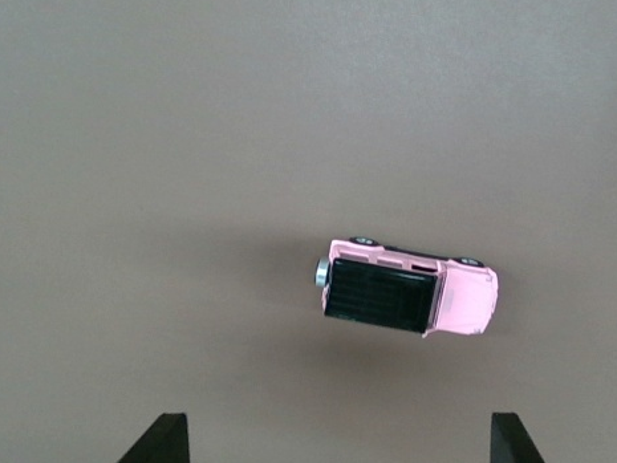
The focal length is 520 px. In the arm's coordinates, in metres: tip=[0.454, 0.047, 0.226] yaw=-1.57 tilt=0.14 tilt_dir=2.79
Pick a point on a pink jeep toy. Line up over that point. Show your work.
Pink jeep toy: at (376, 284)
Spot straight below the gripper: (370, 264)
Error right in the picture ~ 0.004 m
Error up in the picture ~ -0.013 m
Picture right, in the arm's axes = (cos(yaw), sin(yaw)) = (cos(-1.57), sin(-1.57)) = (0.001, -1.000)
Picture up, in the arm's axes = (-sin(yaw), cos(yaw)) = (1.000, 0.001)
Move = error right * picture right + error up * picture up = 0.004 * (0.001, -1.000) + (-0.013) * (1.000, 0.001) = (-0.013, -0.004) m
New position = tip + move = (0.454, 0.047) + (-0.013, -0.004) = (0.441, 0.043) m
Distance to move = sqrt((-0.013)**2 + (-0.004)**2) = 0.014 m
Lined up before the move (within 0.02 m)? 0.014 < 0.02, so yes
